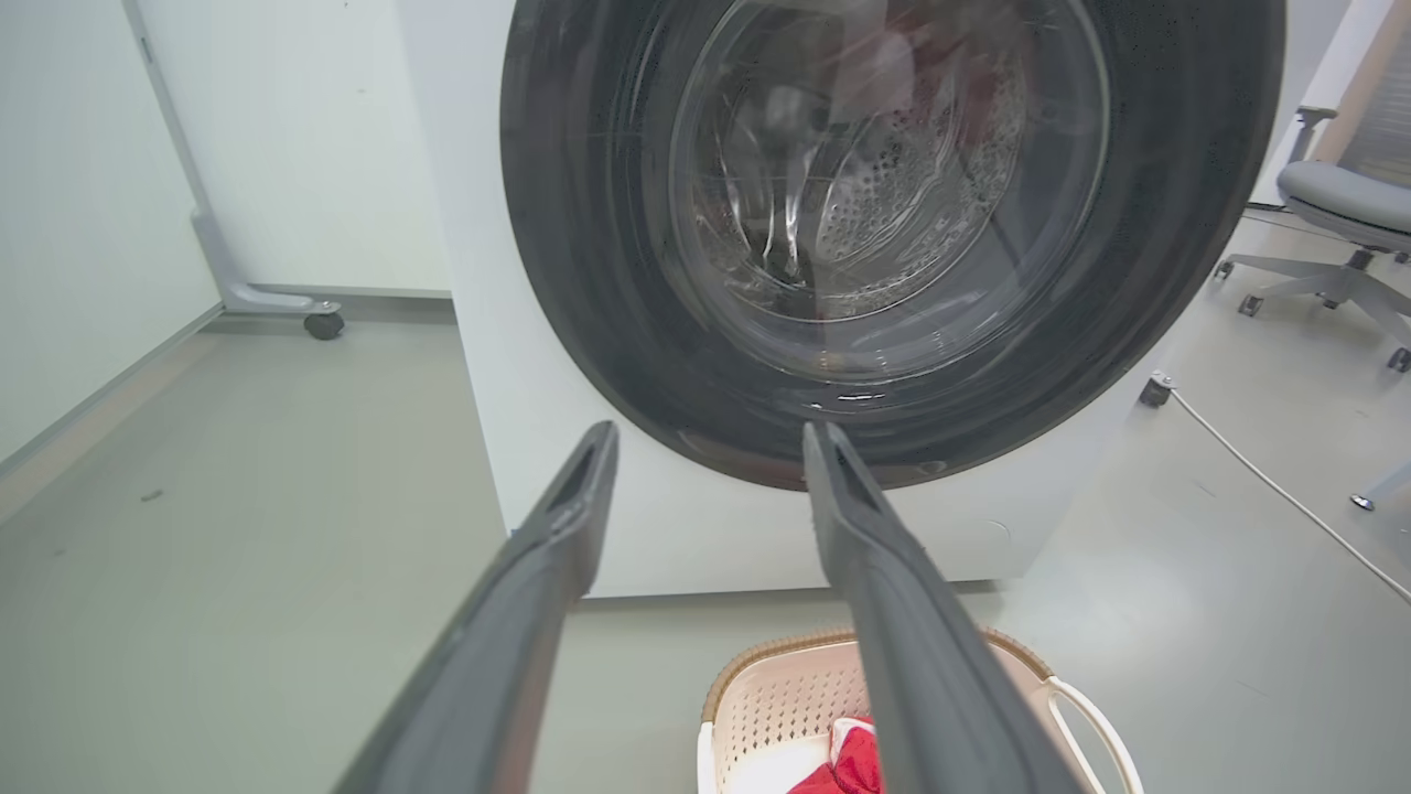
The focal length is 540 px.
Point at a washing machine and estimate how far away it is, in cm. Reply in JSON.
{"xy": [860, 213], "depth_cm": 41.8}
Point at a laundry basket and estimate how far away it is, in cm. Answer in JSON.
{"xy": [790, 685], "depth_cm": 48.1}
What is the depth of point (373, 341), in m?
1.054
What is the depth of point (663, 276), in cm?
38.8
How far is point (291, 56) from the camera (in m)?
0.765
